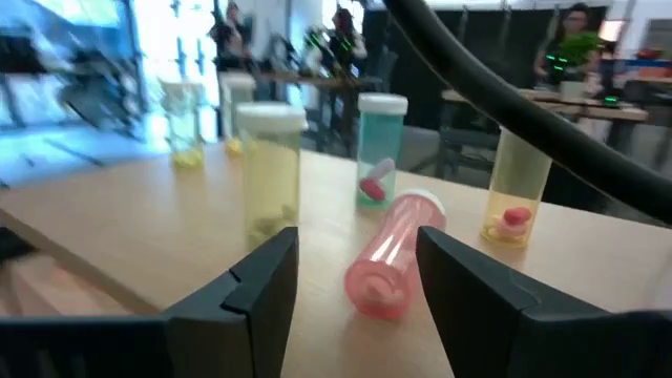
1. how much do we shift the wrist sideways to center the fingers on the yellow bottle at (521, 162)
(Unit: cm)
Right: 7.2 centimetres
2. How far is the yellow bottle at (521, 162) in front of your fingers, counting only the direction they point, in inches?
Approximately 1.9 inches
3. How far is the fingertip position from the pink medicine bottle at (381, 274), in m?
Approximately 0.014 metres
